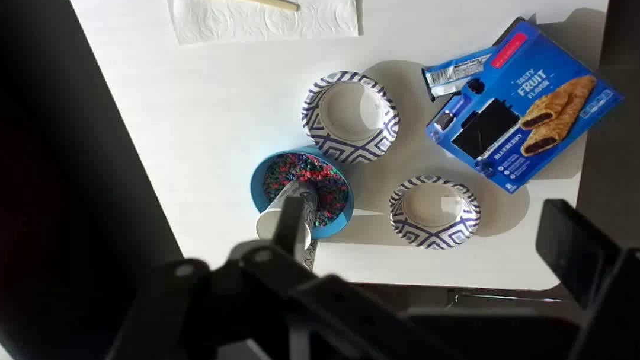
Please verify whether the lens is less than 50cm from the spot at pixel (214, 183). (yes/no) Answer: No
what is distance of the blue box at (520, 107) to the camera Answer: Approximately 56.6cm
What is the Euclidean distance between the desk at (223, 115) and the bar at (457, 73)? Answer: Approximately 38.4cm
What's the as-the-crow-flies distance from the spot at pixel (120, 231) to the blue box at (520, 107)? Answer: Approximately 125.9cm
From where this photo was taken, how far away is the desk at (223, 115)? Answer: Approximately 73.8cm
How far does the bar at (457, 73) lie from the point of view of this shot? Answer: Approximately 58.0cm
